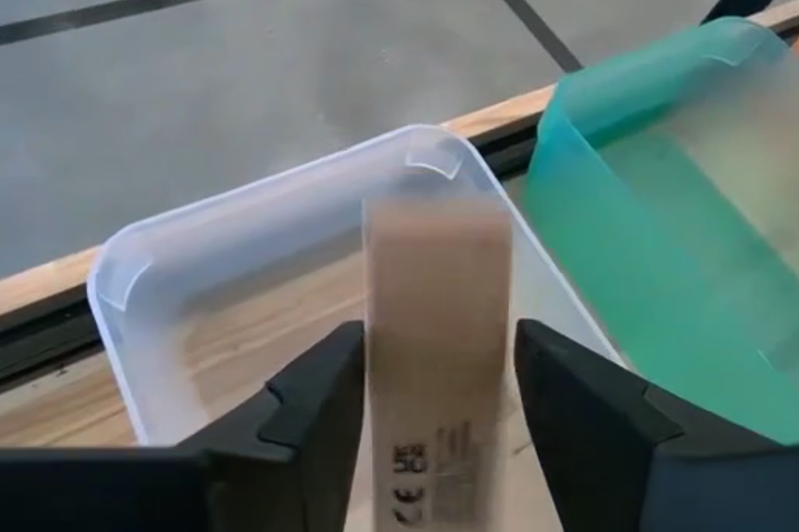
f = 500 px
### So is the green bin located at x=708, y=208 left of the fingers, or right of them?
right

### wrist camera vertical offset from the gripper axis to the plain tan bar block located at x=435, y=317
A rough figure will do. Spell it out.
up: one centimetre

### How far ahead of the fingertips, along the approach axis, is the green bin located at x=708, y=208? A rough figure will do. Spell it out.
fifteen centimetres

